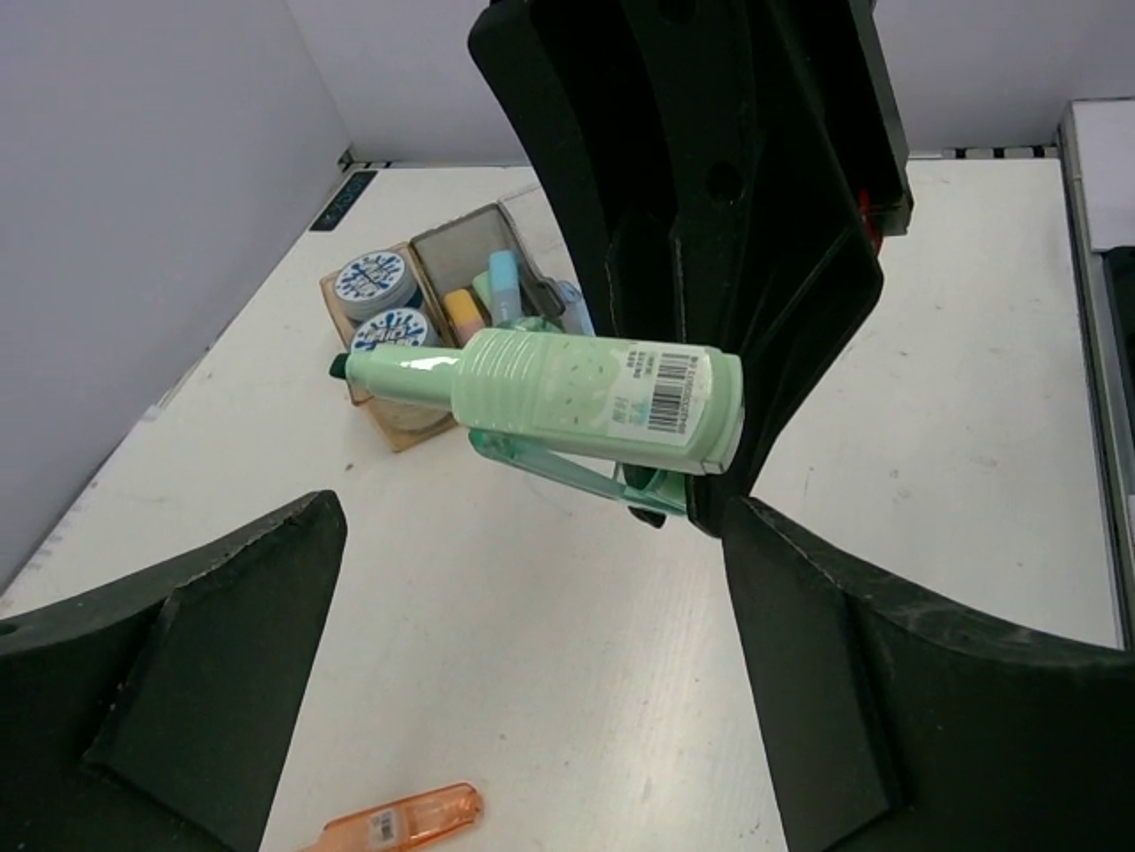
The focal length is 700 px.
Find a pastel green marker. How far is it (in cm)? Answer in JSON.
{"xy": [660, 407], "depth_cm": 10.8}
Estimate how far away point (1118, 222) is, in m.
0.499
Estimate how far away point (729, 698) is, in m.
0.368
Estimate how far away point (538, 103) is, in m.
0.151
